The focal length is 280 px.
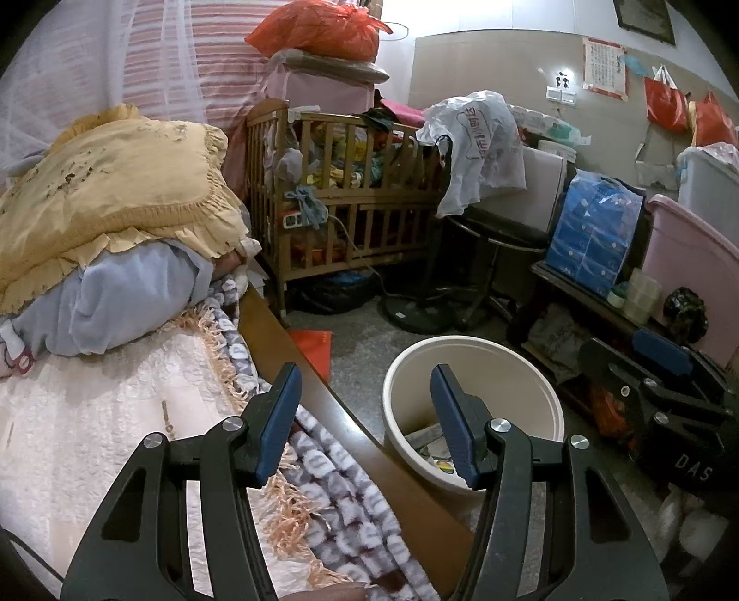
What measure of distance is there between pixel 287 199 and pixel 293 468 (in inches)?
33.53

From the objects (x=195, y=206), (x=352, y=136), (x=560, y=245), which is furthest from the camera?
(x=352, y=136)

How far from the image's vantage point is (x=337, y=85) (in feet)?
3.24

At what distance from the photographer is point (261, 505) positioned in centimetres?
19.0

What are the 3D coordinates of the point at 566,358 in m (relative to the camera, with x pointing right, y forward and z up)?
(0.706, 0.802, -0.197)

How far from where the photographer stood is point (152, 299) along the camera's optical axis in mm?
317

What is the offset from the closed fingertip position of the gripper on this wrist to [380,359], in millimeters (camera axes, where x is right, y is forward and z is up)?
(55, 910, -179)

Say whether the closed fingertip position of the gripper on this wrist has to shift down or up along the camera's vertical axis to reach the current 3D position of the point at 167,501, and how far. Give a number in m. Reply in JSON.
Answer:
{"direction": "down", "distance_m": 0.019}

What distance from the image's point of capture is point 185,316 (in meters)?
0.38

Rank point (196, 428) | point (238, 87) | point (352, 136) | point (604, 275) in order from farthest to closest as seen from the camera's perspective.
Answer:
point (238, 87) → point (352, 136) → point (604, 275) → point (196, 428)

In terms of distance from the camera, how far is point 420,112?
1297 millimetres

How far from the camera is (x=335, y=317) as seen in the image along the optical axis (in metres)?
1.23

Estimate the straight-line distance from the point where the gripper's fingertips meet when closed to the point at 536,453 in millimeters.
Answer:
84

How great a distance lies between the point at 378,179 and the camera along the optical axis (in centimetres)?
106.0

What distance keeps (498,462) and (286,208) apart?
96.0 centimetres

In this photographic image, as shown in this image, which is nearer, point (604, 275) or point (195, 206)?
point (195, 206)

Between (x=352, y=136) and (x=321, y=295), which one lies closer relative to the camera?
(x=352, y=136)

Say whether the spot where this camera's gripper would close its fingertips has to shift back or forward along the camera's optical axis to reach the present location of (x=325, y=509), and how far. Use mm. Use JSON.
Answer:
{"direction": "forward", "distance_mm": 65}

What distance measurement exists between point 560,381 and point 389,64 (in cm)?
211.4

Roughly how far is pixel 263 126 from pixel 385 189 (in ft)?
1.86

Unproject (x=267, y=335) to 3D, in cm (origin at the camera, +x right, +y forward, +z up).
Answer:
(-14.6, 40.8, -5.0)

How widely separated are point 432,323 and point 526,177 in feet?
2.44

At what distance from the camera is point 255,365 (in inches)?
13.86

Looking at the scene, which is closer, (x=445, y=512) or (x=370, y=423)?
(x=445, y=512)

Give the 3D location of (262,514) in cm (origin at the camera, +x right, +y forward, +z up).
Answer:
(-8.9, 18.3, -18.2)

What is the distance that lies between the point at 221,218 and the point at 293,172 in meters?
0.52

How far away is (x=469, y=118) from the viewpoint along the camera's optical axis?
777mm
